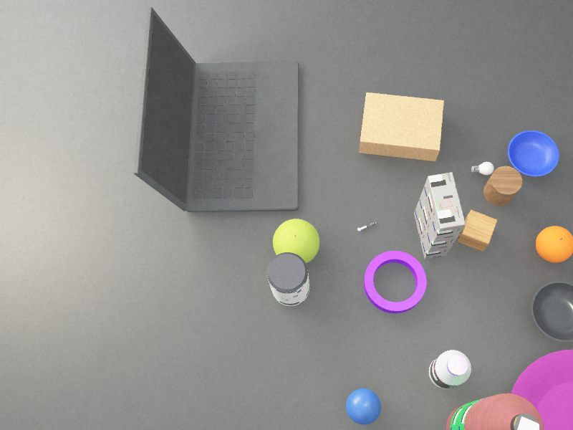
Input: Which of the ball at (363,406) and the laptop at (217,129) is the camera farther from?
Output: The laptop
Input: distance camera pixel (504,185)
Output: 117.3 cm
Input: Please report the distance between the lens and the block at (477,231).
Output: 116.4 cm
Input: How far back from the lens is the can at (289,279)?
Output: 108.0 cm
